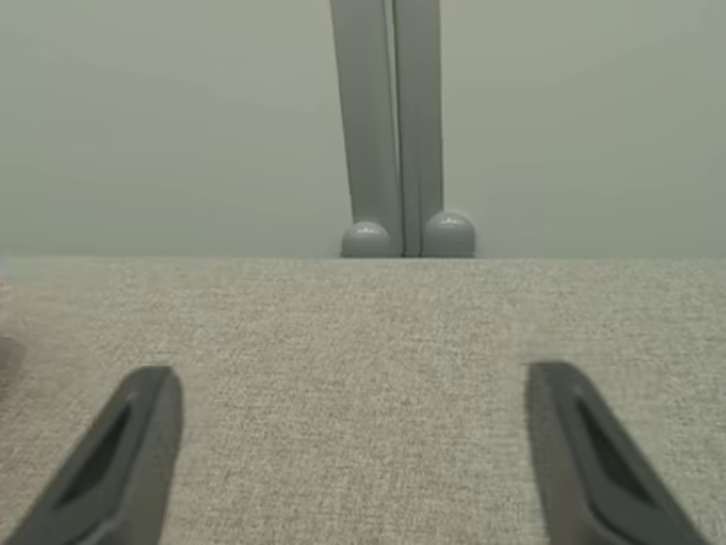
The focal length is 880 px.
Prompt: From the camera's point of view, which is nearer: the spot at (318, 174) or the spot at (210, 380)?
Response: the spot at (210, 380)

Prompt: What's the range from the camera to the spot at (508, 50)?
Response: 0.550 m

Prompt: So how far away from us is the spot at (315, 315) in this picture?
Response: 0.301 m

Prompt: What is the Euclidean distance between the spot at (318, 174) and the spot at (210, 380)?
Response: 0.349 m

